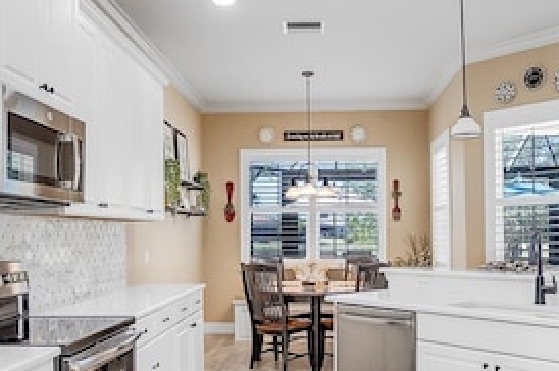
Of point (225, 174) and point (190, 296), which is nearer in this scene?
point (190, 296)

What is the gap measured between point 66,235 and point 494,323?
2471 mm

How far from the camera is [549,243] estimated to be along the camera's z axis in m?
5.27

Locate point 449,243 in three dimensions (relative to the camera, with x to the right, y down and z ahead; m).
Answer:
(1.76, 0.63, 6.28)

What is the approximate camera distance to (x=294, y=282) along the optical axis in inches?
267

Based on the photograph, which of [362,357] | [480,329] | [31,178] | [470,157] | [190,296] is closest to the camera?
[31,178]

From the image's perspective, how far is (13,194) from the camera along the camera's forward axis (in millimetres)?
2204

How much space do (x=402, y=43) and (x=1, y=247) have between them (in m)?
3.93

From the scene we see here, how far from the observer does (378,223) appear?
7.74 meters

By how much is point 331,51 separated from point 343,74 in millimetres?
816

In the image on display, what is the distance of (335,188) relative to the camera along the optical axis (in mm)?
7802

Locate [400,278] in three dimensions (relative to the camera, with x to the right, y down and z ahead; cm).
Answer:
(79, 62, 390)

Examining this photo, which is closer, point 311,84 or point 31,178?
point 31,178

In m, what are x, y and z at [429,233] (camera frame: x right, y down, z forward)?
(1.86, 0.63, 7.54)

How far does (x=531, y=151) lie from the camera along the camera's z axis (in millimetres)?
5462

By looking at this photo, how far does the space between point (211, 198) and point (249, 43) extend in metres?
2.77

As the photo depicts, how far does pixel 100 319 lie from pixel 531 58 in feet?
14.4

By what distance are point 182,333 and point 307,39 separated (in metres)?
2.75

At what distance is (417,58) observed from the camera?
5.98m

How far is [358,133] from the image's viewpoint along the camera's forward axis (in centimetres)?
782

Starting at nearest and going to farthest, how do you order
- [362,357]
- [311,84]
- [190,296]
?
[362,357], [190,296], [311,84]

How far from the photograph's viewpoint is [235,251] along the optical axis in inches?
305

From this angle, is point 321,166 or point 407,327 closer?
point 407,327
